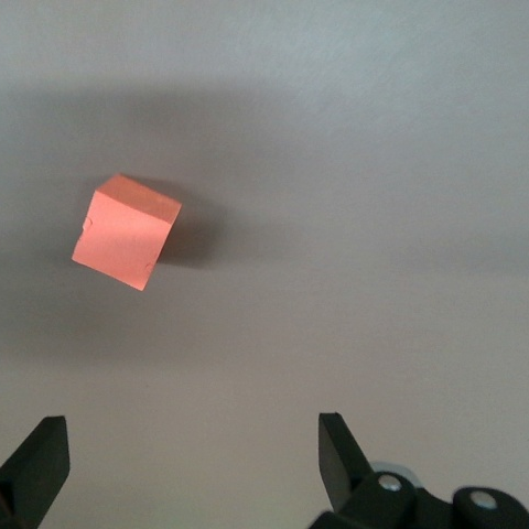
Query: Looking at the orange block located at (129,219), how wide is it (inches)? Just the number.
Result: 2.3
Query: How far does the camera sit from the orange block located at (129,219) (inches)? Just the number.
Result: 12.2
